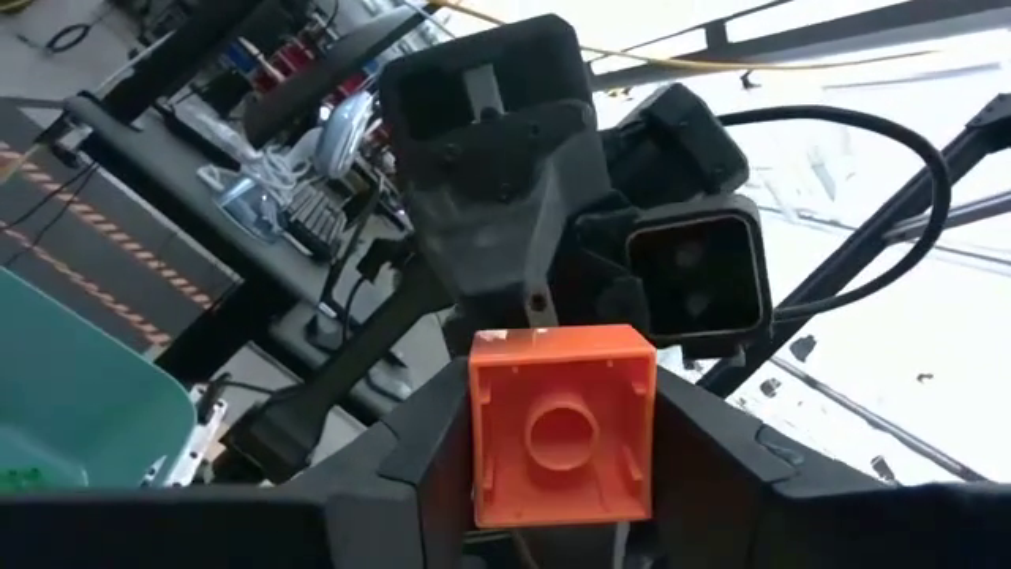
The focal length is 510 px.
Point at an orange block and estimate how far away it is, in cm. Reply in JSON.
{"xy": [563, 380], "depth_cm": 8.9}
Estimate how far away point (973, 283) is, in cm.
301.8
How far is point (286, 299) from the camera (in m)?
0.892
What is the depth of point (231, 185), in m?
0.876
